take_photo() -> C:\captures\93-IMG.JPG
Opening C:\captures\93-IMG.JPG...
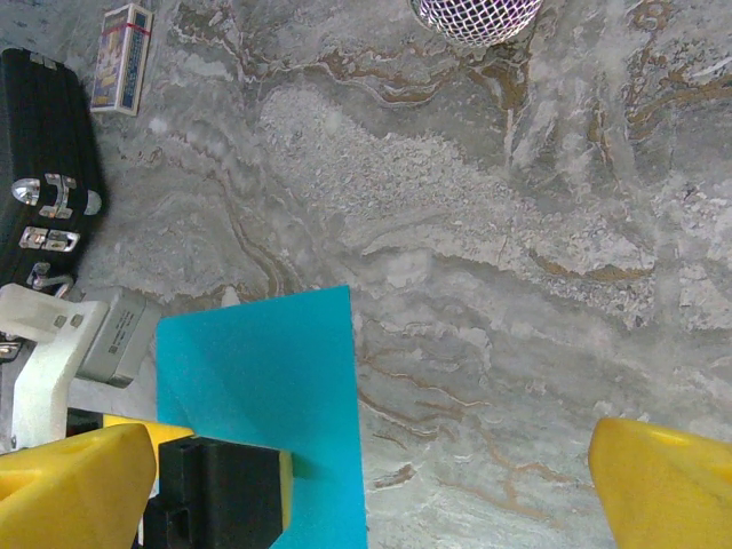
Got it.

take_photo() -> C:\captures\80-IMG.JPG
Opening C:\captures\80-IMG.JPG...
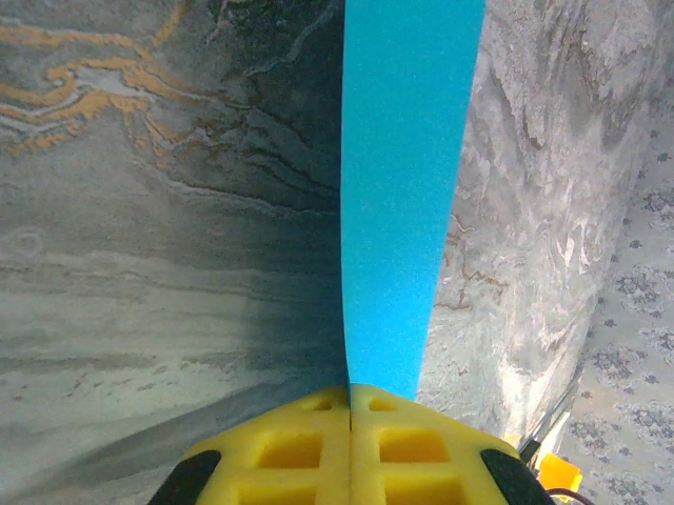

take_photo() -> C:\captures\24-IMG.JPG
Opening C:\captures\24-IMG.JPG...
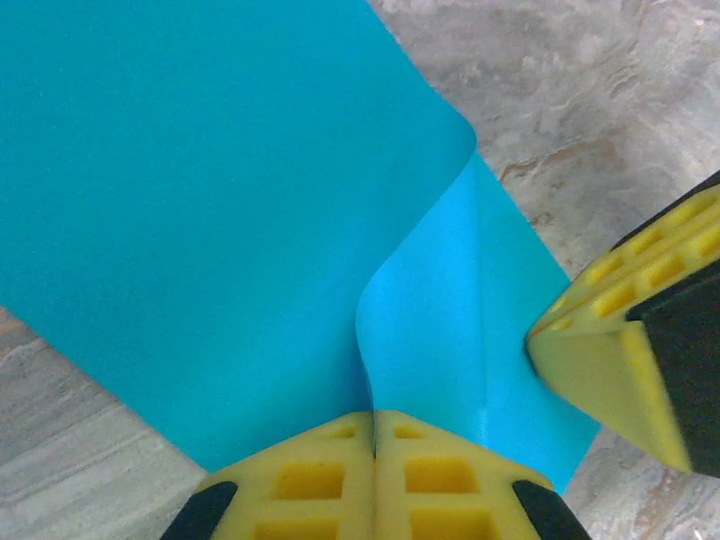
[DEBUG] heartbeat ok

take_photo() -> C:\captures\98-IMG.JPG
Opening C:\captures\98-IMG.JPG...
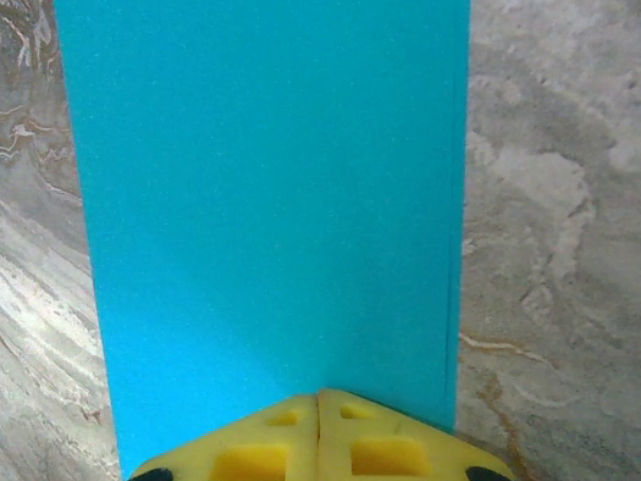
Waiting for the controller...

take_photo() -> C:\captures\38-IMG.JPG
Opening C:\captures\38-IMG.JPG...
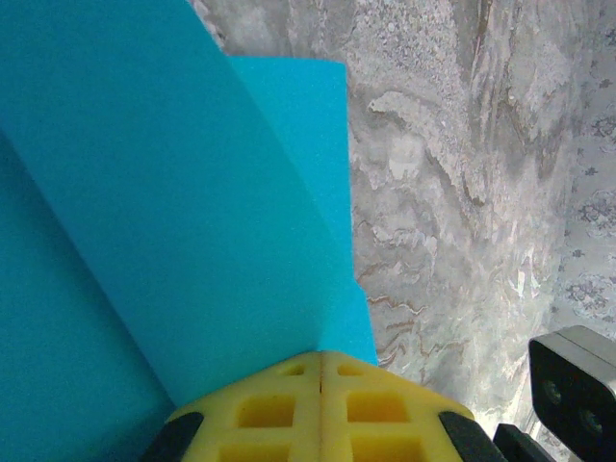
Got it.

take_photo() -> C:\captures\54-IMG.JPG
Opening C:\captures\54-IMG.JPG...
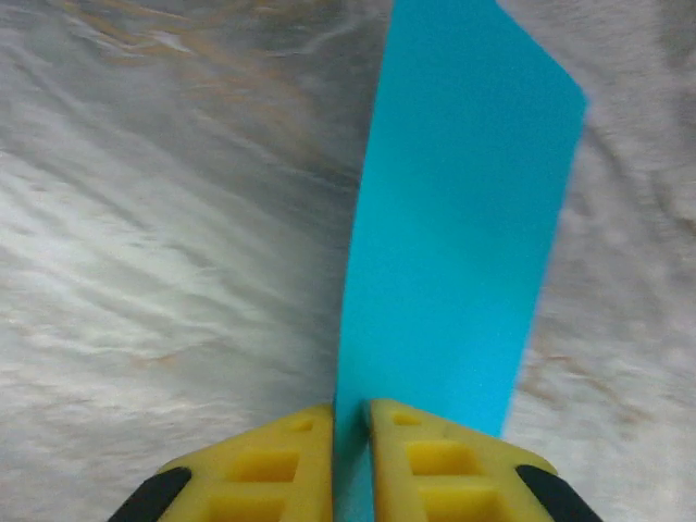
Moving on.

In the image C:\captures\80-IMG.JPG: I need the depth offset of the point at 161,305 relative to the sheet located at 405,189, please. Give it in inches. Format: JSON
{"value_in": -1.7}
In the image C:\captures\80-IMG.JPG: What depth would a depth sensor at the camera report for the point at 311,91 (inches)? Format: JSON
{"value_in": 3.7}
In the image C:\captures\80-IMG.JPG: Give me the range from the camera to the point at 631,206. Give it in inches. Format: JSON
{"value_in": 21.7}
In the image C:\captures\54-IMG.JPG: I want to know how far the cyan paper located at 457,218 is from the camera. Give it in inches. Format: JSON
{"value_in": 5.1}
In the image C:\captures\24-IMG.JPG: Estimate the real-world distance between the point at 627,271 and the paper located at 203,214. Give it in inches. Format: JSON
{"value_in": 3.9}
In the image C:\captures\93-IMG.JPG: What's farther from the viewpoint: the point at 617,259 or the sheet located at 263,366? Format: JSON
{"value": "sheet located at 263,366"}
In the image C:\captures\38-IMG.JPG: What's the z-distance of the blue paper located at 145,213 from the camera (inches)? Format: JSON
{"value_in": 2.2}
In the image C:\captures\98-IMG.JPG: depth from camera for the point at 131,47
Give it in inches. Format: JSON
{"value_in": 4.1}
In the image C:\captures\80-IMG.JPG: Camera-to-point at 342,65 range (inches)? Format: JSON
{"value_in": 3.9}
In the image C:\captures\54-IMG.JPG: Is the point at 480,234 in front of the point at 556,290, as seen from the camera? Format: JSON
{"value": true}
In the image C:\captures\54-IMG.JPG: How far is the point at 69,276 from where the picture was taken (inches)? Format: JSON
{"value_in": 4.6}
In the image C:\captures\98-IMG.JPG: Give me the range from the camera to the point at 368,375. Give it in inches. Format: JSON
{"value_in": 3.4}
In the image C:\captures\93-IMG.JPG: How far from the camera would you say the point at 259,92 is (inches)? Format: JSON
{"value_in": 11.0}
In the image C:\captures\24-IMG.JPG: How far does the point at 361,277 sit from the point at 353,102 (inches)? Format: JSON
{"value_in": 1.6}
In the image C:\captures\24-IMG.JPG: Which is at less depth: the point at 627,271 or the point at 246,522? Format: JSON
{"value": "point at 246,522"}
